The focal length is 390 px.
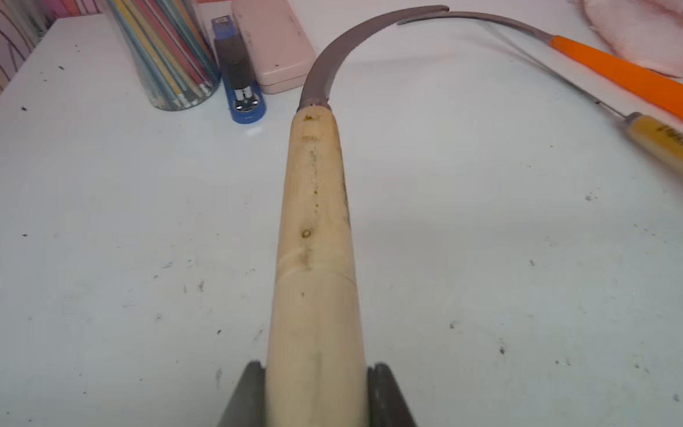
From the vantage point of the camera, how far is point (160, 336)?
27.6 cm

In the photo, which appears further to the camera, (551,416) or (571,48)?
(571,48)

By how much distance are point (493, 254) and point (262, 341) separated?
0.573ft

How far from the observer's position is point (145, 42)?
0.335m

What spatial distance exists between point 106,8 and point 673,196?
0.485 m

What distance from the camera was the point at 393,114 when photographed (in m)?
0.380

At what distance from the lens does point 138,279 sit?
0.977ft

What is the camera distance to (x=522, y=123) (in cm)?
36.6

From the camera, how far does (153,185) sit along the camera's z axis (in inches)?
13.64

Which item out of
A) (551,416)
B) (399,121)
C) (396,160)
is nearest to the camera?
(551,416)

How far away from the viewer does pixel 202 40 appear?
1.222ft

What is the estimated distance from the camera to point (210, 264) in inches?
11.92

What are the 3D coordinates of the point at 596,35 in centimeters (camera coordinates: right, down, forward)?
(27.6, -18.4, 43.1)

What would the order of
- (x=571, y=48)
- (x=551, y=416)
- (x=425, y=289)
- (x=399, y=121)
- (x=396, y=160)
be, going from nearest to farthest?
(x=551, y=416)
(x=425, y=289)
(x=396, y=160)
(x=399, y=121)
(x=571, y=48)

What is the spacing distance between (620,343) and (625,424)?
4.3 centimetres

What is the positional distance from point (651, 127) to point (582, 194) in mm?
76

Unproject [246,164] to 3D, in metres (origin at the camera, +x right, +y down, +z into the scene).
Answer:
(-0.089, -0.044, 0.355)

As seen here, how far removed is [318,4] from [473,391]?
1.471 feet

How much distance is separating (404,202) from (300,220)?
228 millimetres

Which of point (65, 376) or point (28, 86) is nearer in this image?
point (65, 376)

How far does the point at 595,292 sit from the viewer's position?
28.2 cm

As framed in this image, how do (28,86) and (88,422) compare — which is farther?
(28,86)

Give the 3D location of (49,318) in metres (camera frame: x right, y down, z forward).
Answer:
(-0.220, 0.073, 0.284)
